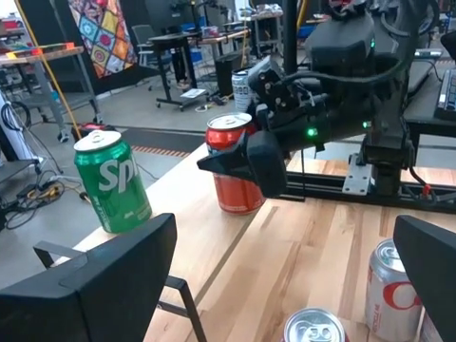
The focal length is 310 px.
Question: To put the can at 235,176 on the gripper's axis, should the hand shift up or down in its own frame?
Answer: down

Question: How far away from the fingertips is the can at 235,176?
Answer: 0.249 m

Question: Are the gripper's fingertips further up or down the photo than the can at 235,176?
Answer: down

